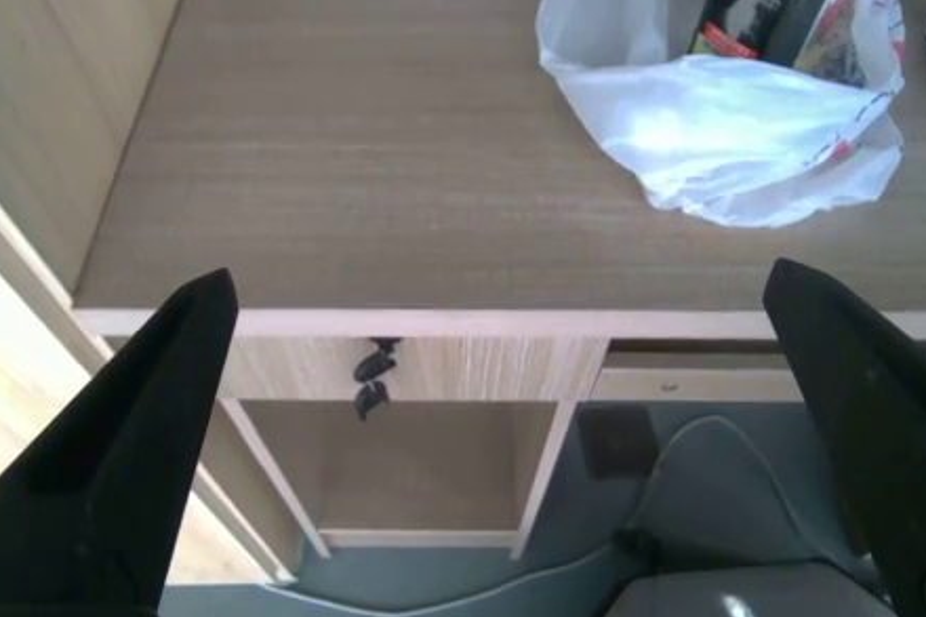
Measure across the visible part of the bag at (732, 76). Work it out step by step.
True size ≈ 19.8 cm
Opposite edges: (551, 73), (902, 79)
Size in the image = √((902 − 551)² + (79 − 73)²) = 351 px
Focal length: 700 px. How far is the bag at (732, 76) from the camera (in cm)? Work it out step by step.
Depth = focal length × true size / size in the image = 700 × 19.8 / 351 = 39.5 cm
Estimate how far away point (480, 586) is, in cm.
97.2
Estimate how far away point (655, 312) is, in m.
0.39
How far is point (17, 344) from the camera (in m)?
0.40
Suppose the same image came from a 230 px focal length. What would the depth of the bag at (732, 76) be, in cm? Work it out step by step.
Depth = focal length × true size / size in the image = 230 × 19.8 / 351 = 13.0 cm
